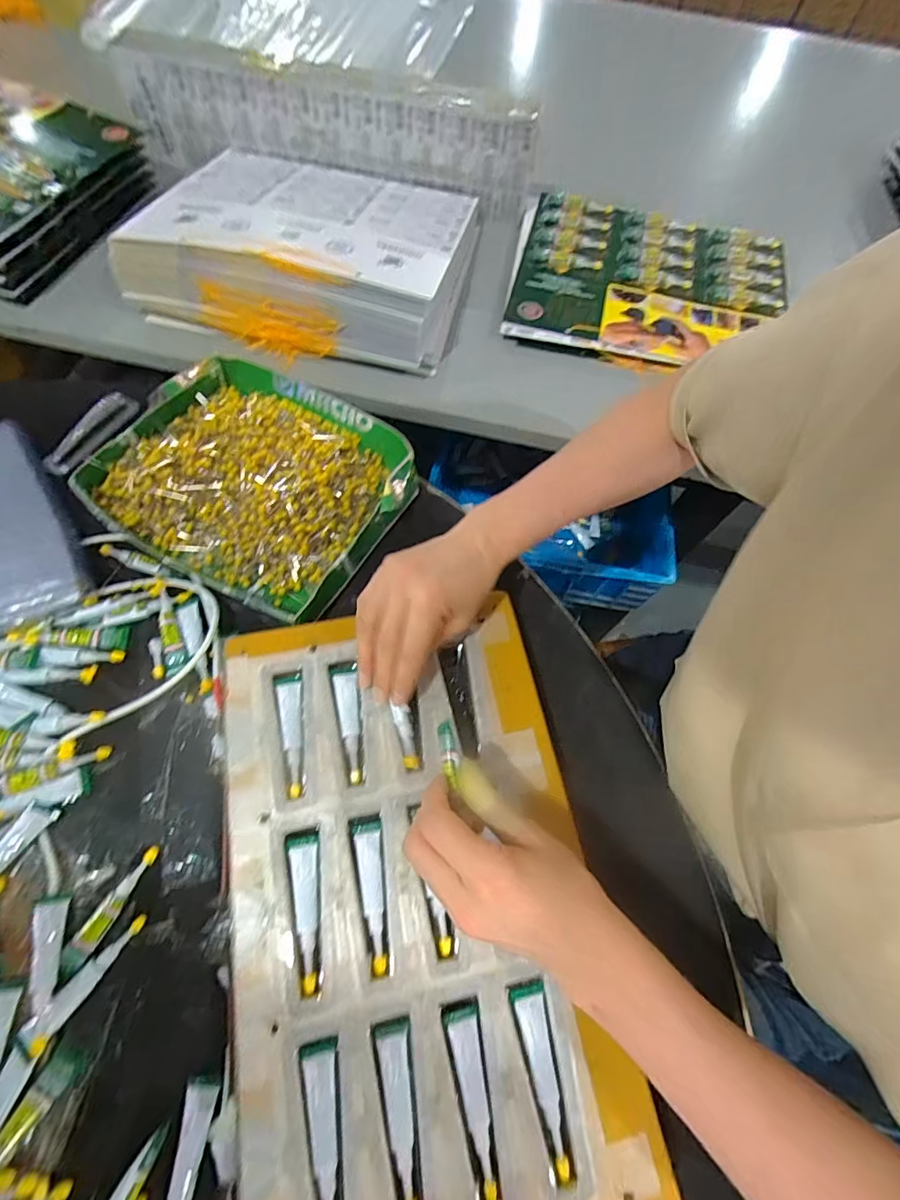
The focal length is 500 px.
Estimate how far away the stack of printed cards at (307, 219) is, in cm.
56.6
